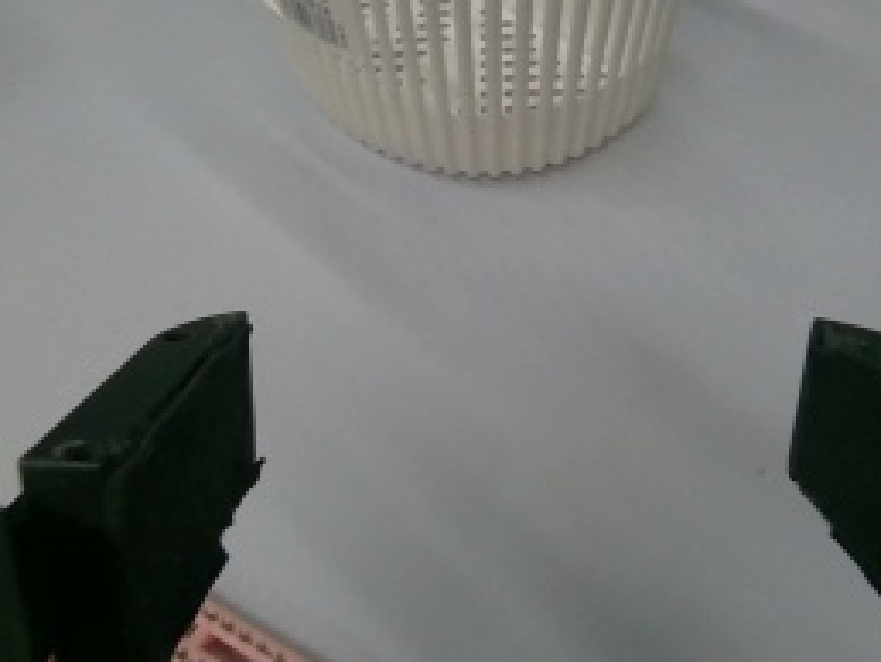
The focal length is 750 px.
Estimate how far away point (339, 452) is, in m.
0.20
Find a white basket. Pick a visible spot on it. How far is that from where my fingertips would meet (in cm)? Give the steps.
Where the fingertips would meet: pixel (508, 343), depth ≈ 11.2 cm
White basket: pixel (472, 5), depth ≈ 19.8 cm
Forward = object depth − fingertip depth = 19.8 − 11.2 = 8.6 cm
Right of the fingertips ≈ -0.3 cm
Down from the fingertips ≈ -8.5 cm
Straight-line distance = √(forward² + right² + down²) = √(8.6² + (-0.3)² + (-8.5)²) = 12.1 cm
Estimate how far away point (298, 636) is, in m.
0.17
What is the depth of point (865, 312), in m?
0.21
